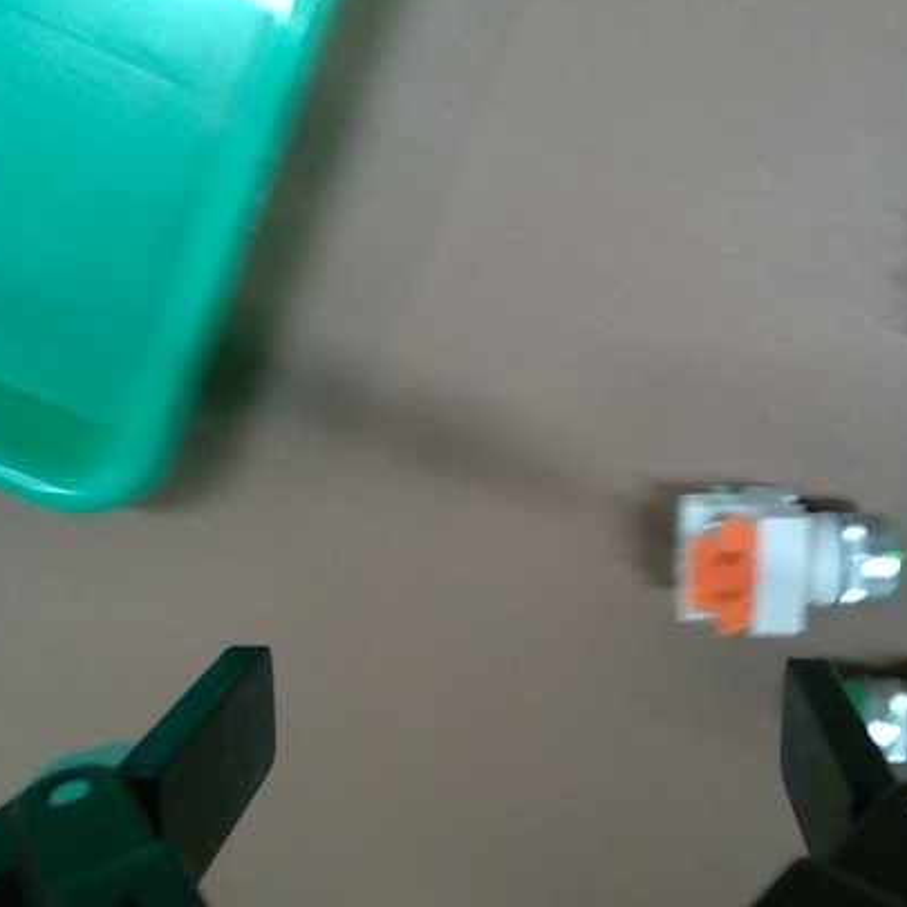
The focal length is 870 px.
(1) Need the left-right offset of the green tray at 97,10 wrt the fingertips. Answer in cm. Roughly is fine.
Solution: Should be 13 cm left.
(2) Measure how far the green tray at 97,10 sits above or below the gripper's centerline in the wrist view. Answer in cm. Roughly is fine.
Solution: Just 16 cm up.
